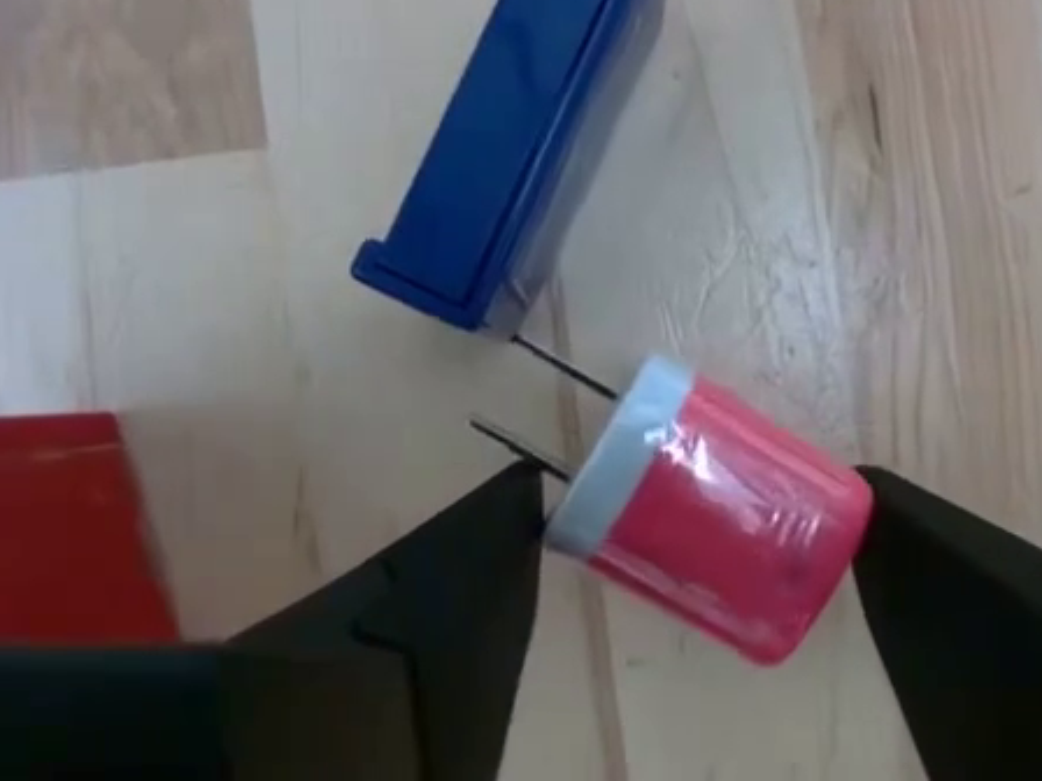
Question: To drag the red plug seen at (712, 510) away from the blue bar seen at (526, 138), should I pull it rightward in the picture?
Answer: yes

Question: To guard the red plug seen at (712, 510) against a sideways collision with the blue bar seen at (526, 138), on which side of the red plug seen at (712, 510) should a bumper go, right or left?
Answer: left

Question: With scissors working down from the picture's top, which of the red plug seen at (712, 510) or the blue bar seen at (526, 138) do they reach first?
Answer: the blue bar

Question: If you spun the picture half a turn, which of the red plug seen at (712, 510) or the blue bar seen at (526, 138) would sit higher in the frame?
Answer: the red plug

